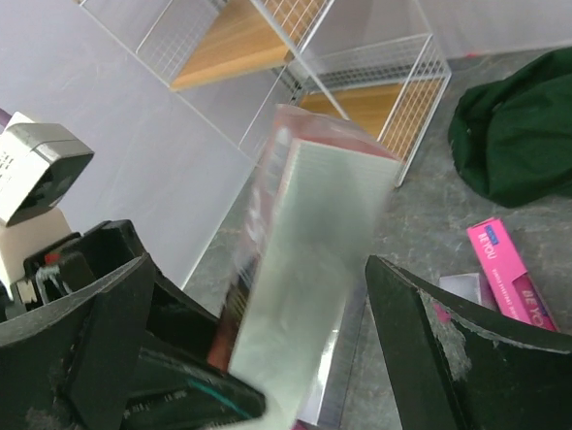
the hot pink carton at (520, 301) left-right offset from the jaws ... Right 228 mm
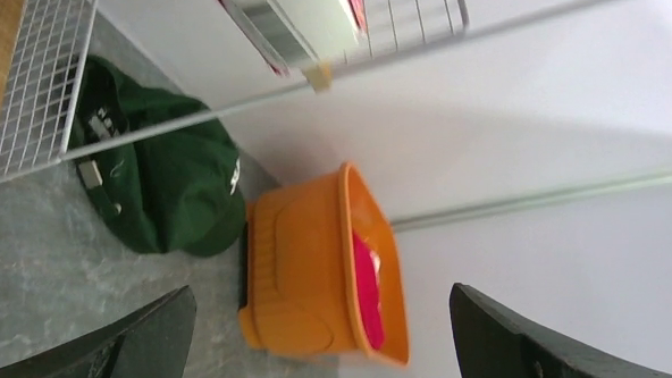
the pink toothpaste box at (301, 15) left-right offset from the jaws ... Left 6 mm
